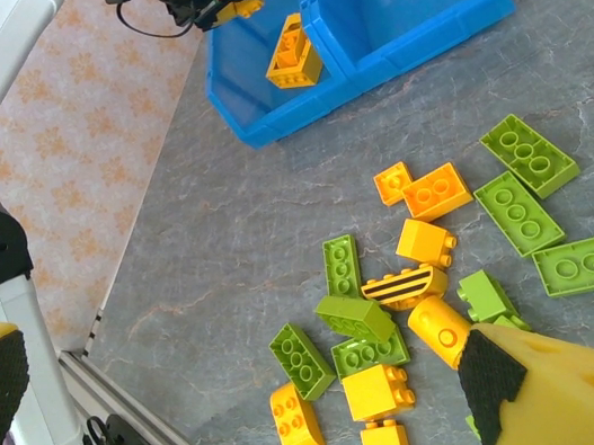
the lime green lego @ <525, 152> actual length: 6.7 cm
width across the orange block @ <437, 193>: 4.9 cm
the lime green brick @ <340, 249> distance from viewpoint: 43.3 cm
